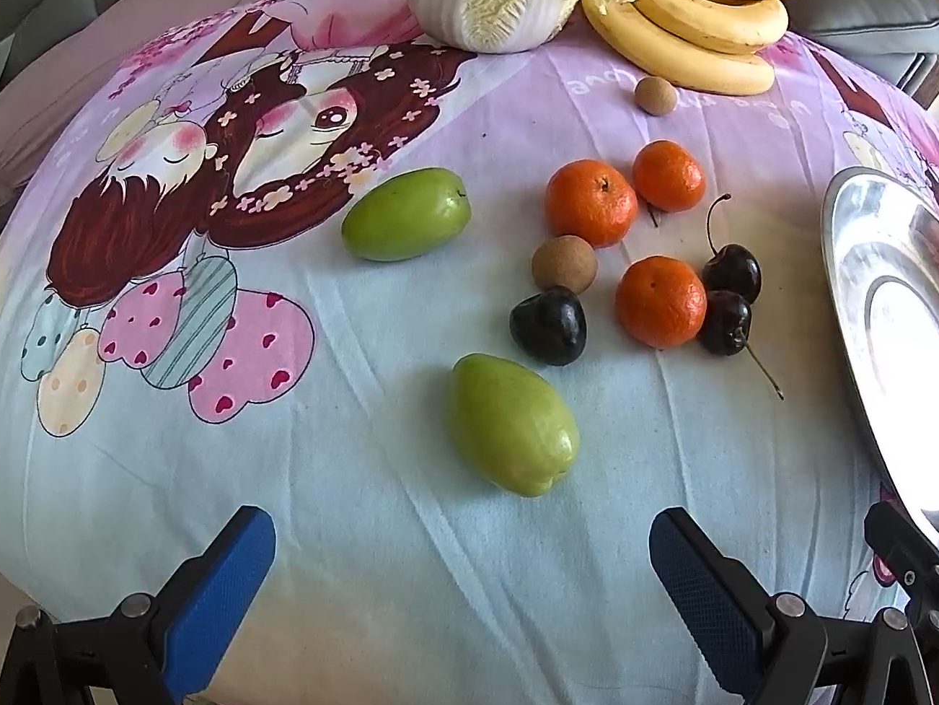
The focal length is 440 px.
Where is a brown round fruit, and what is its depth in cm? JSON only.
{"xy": [564, 264], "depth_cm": 16.3}
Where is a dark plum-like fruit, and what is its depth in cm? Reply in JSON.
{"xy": [549, 327], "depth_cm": 15.6}
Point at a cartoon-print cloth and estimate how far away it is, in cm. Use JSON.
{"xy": [391, 538], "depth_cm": 15.2}
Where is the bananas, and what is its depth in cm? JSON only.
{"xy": [701, 40], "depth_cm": 19.3}
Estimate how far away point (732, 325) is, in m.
0.152
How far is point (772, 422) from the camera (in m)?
0.153
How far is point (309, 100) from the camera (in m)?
0.228
